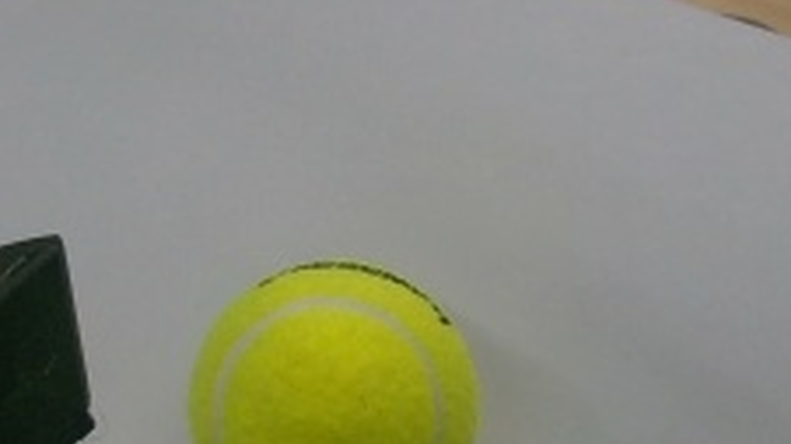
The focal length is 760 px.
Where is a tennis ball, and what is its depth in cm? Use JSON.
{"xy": [334, 396], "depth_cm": 15.0}
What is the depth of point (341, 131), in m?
0.305
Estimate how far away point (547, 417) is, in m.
0.214
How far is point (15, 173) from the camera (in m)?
0.294
